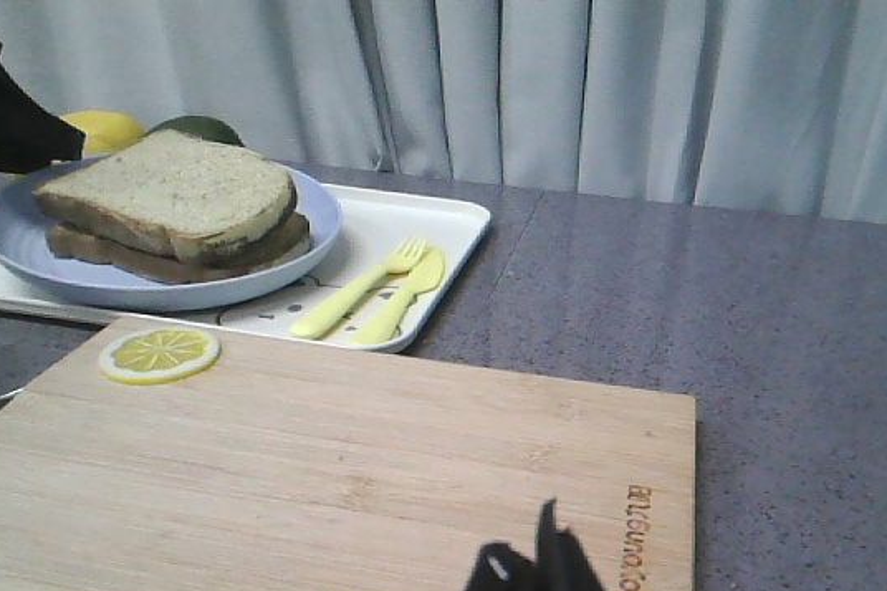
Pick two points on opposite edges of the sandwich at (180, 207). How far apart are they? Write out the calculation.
True size ≈ 16.1 cm
Endpoints: (49, 243), (290, 178)
Size in the image = √((290 − 49)² + (243 − 178)²) = 250 px
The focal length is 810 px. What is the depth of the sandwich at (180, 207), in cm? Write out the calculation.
Depth = focal length × true size / size in the image = 810 × 16.1 / 250 = 52.2 cm
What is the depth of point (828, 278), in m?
0.619
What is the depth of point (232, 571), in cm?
30.8
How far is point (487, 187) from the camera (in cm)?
76.4
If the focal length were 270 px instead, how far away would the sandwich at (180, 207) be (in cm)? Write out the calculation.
Depth = focal length × true size / size in the image = 270 × 16.1 / 250 = 17.4 cm
